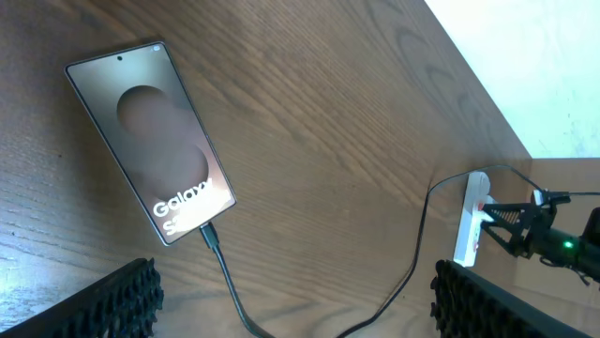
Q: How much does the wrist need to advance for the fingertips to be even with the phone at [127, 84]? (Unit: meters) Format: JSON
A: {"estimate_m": 0.176}
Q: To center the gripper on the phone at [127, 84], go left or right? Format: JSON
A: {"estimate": "left"}
